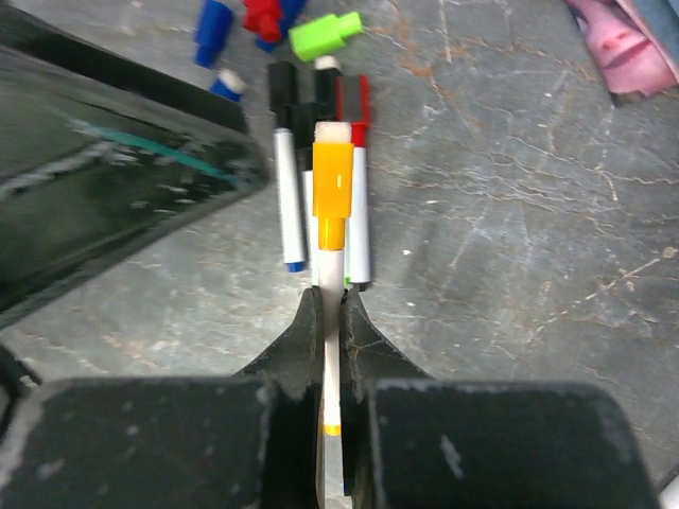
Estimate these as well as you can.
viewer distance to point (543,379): 7 inches
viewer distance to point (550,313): 7 inches
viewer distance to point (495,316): 8 inches
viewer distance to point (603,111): 7 inches
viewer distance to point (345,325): 4 inches
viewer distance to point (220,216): 9 inches
